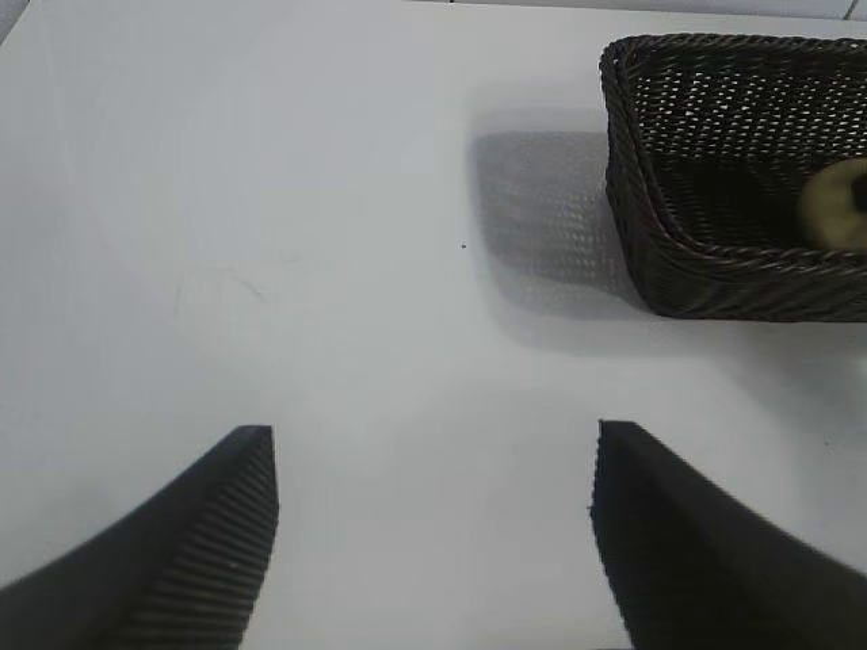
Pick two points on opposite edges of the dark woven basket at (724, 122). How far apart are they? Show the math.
True size ≈ 18.5 cm
Edges: (733, 37), (733, 317)
Size in pixels = 317 − 37 = 280 px
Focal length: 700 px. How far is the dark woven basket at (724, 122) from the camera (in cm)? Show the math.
Depth = focal length × true size / size in pixels = 700 × 18.5 / 280 = 46.2 cm
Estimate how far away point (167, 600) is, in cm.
7.2
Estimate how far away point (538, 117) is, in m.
0.567
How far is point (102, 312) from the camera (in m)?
0.419
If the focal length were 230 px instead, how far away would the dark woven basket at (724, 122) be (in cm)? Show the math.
Depth = focal length × true size / size in pixels = 230 × 18.5 / 280 = 15.2 cm
